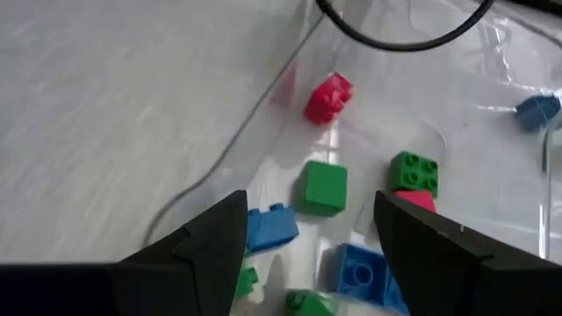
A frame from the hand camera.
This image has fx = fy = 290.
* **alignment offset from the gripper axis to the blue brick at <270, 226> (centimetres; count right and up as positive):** (-1.8, -4.7)
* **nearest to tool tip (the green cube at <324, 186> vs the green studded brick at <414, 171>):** green cube
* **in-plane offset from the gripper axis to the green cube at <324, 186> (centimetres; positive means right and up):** (2.0, -3.5)
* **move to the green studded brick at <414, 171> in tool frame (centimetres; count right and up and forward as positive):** (9.6, -3.3, 11.3)
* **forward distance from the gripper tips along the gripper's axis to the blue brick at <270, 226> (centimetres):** 5.7
